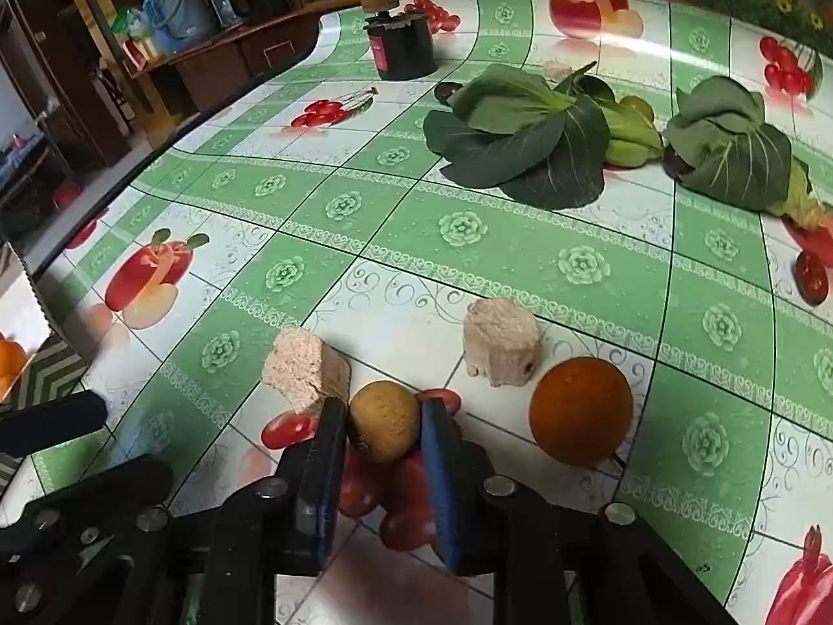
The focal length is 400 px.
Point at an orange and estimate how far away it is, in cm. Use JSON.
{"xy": [580, 411], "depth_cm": 9.3}
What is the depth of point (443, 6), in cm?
33.3
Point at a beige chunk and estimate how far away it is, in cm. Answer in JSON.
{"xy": [305, 369], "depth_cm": 13.3}
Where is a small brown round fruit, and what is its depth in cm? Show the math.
Position in the image: (384, 420)
Opposite edges: (377, 463), (390, 380)
Size in pixels = √((390 - 377)² + (463 - 380)²) = 84 px
Actual size ≈ 2.6 cm
Depth = focal length · actual size / size in pixels = 400 · 2.6 / 84 = 12.4 cm
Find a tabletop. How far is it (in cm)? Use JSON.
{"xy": [502, 252], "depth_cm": 16.7}
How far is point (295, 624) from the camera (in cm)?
9.7
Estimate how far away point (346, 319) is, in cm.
16.6
